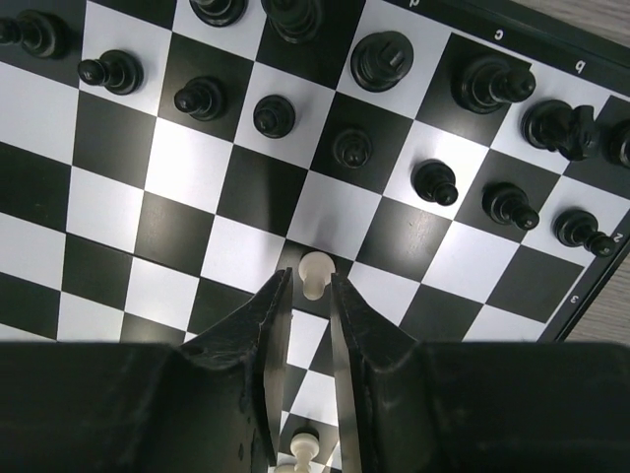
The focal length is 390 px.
[INFO] the small black pawn located at [116, 71] - width: 21 mm
